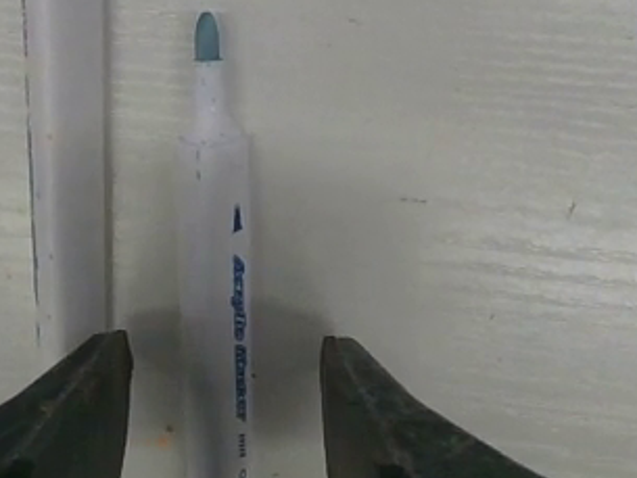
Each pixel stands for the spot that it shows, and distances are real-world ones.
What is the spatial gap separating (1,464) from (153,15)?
0.260 ft

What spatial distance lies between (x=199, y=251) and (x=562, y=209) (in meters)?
0.064

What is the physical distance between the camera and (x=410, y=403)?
10.8cm

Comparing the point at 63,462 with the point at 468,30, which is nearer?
the point at 63,462

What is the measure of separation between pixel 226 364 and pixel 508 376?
5.3 cm

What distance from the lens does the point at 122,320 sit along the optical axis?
0.152 m

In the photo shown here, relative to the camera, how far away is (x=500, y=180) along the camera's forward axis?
144mm

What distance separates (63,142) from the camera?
13.7 centimetres

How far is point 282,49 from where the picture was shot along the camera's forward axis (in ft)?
0.447

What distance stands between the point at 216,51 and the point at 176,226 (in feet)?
0.104

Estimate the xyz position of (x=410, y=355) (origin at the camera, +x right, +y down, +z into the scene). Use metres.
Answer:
(0.017, 0.022, 0.154)

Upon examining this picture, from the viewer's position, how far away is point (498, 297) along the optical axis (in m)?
0.150

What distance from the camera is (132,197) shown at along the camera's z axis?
0.472 ft

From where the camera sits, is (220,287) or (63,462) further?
(220,287)

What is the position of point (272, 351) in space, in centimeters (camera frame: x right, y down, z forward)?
(-0.9, 2.1, 15.4)

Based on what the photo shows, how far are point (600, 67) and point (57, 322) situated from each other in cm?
10.3

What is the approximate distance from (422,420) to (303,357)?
55 mm

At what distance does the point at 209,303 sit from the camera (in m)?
0.146

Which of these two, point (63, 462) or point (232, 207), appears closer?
point (63, 462)

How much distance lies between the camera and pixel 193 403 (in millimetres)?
150

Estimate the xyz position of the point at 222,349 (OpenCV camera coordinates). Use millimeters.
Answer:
(-17, 20, 146)
